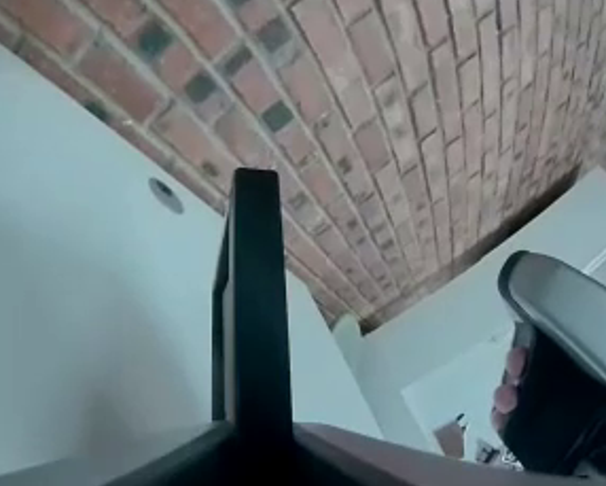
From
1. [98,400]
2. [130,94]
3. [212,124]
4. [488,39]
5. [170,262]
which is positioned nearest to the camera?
[98,400]

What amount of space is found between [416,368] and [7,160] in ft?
4.146

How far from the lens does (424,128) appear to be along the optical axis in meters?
0.644

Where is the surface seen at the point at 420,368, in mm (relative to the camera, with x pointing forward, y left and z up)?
(1125, -445, -456)

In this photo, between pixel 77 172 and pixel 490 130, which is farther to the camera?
pixel 490 130

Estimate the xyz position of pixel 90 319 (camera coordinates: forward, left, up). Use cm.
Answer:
(17.6, 13.6, -4.8)

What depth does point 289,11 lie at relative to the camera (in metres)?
0.373

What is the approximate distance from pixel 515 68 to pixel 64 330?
89.9cm

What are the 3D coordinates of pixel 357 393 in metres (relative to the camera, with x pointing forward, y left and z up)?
(0.636, -0.119, -0.315)

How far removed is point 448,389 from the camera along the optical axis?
187.7 centimetres

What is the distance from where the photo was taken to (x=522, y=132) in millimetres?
824

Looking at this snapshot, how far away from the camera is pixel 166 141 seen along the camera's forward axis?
42.5cm

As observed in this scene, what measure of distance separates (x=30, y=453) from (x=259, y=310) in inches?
5.02

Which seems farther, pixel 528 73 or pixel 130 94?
pixel 528 73

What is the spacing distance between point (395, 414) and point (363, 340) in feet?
1.026

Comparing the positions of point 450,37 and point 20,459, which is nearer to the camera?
point 20,459

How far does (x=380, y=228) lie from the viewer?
85.0 cm

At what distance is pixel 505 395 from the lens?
150 mm

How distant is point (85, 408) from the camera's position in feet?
0.448

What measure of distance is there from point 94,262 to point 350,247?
703mm

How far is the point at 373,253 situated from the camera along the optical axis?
933 mm

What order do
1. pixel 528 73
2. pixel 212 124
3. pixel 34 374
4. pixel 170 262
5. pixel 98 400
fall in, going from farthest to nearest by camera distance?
pixel 528 73
pixel 212 124
pixel 170 262
pixel 98 400
pixel 34 374

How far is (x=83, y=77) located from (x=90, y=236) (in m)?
0.233
